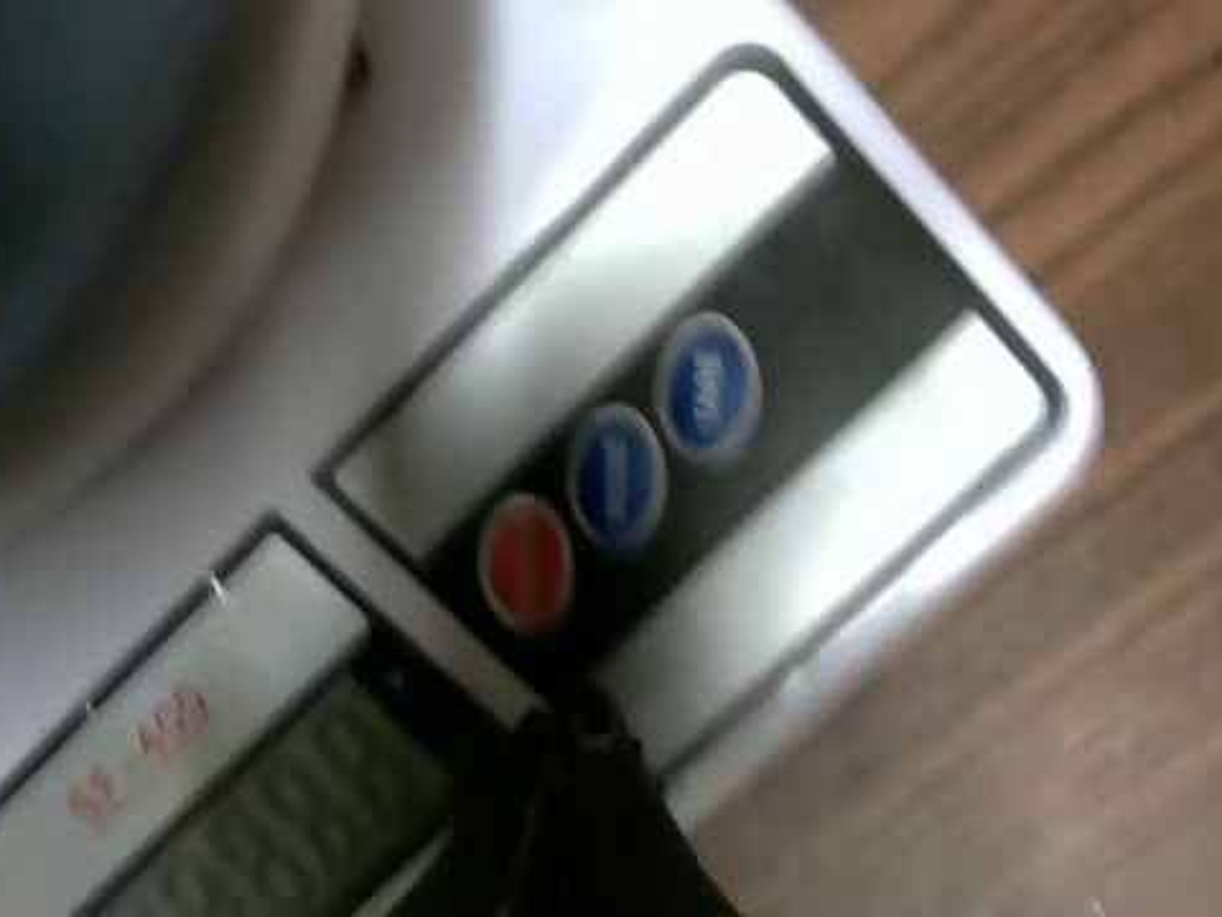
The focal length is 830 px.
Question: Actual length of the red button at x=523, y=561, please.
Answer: About 17 millimetres.

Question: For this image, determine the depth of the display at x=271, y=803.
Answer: About 101 millimetres.

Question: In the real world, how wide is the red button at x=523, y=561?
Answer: About 11 millimetres.

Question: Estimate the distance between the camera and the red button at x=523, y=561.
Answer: About 96 millimetres.

